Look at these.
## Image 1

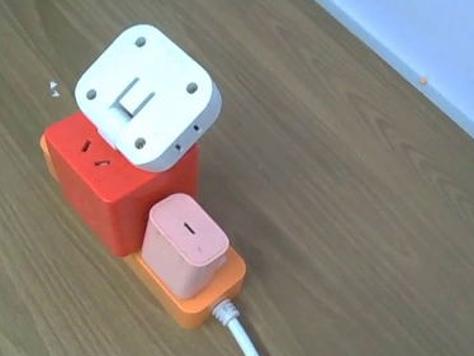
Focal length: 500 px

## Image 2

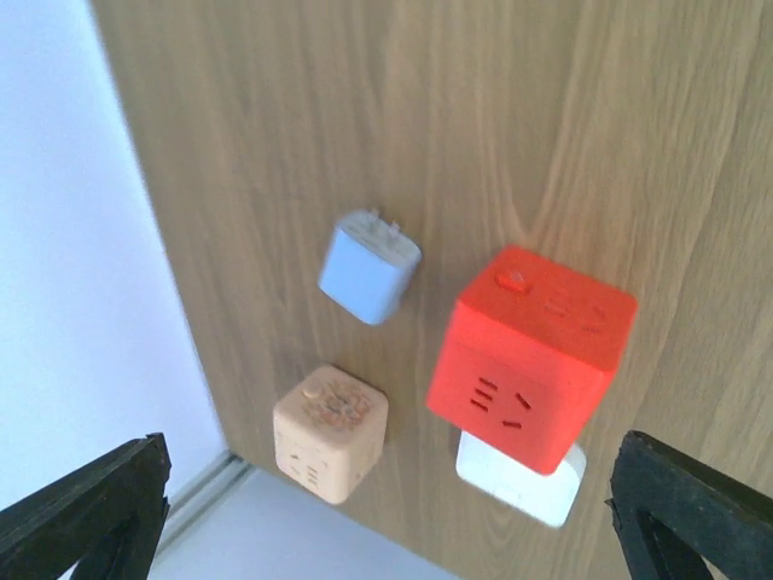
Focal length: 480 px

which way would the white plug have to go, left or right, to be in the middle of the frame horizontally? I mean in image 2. left
